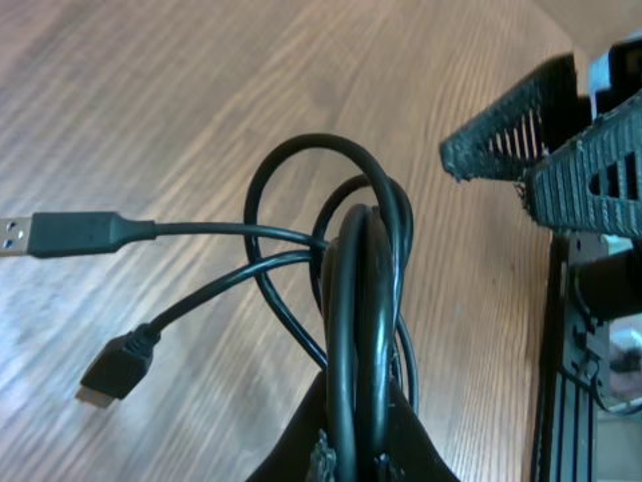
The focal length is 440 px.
Pixel (127, 257) appears at a camera distance of 10.8 inches.
Between pixel (66, 55) and pixel (253, 38), the greater distance from the camera belongs to pixel (253, 38).
Along the camera's viewing axis, pixel (499, 336) is 15.5 inches out.
The picture puts pixel (520, 445) at a depth of 14.1 inches.
From the viewpoint of this photo, pixel (244, 178) is 13.0 inches away.
Along the camera's viewing axis, pixel (420, 391) is 13.1 inches out.
